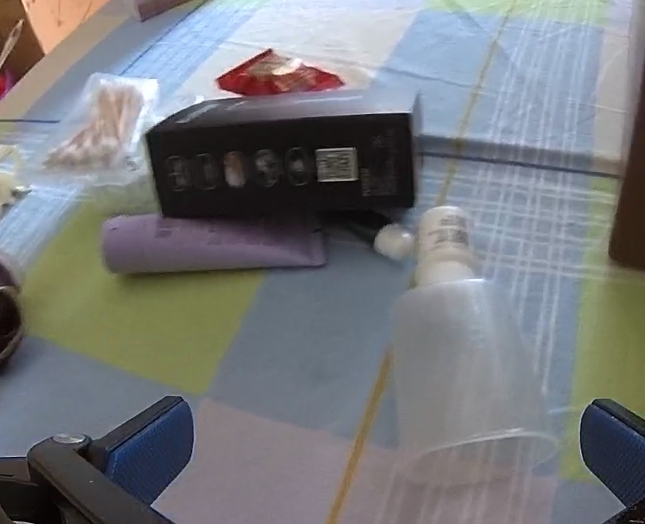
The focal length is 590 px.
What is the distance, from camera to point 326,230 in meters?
0.306

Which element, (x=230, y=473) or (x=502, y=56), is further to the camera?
(x=502, y=56)

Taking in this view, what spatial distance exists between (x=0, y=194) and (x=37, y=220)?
0.114 feet

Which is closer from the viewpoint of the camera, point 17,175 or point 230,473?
point 230,473

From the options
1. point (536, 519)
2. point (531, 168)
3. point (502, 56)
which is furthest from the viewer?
point (502, 56)

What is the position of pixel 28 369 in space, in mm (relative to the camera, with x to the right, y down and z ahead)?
(-152, 54, 278)

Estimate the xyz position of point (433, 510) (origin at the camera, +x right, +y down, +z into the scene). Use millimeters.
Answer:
(38, 90, 201)

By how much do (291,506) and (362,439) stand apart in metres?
0.039

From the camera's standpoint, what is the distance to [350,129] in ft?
0.848

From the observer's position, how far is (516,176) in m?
0.310

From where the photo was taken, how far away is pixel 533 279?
0.263 m

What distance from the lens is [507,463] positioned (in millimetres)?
207

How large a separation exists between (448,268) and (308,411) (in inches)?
3.24

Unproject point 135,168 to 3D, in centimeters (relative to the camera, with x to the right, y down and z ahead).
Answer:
(-10.3, -5.0, 31.4)

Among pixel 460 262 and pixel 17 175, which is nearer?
pixel 460 262

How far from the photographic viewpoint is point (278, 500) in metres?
0.214

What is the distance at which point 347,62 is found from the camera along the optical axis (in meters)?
0.413

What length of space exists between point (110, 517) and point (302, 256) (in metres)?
0.224

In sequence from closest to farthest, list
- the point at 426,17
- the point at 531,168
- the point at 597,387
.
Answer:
the point at 597,387
the point at 531,168
the point at 426,17

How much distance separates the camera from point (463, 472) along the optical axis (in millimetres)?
208

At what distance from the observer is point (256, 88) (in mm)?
379

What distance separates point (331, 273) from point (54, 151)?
6.90 inches

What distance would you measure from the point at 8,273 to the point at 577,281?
28.3cm
